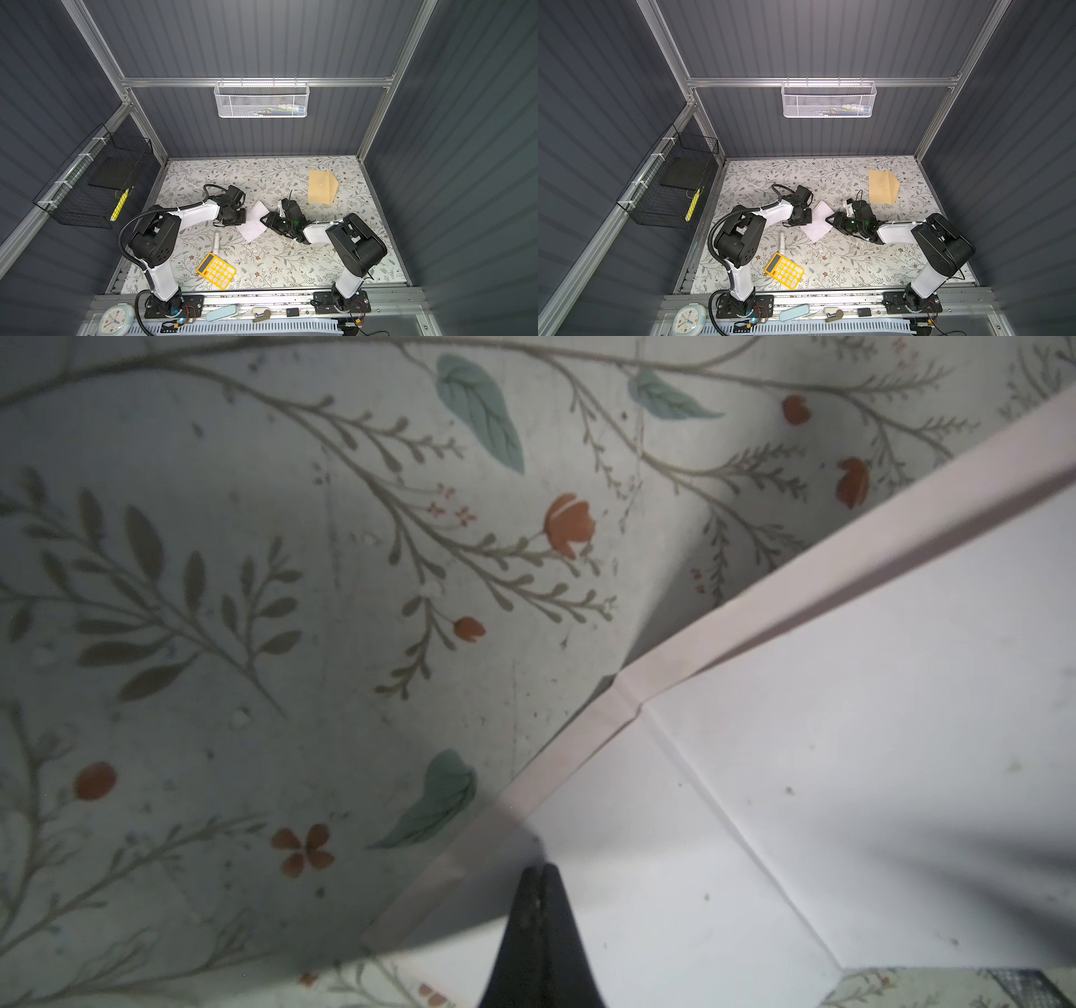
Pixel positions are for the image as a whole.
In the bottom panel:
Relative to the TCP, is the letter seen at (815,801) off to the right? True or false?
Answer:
True
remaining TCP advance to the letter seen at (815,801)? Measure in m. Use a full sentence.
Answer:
The remaining forward travel before the fingers are even with the letter seen at (815,801) is 0.008 m.
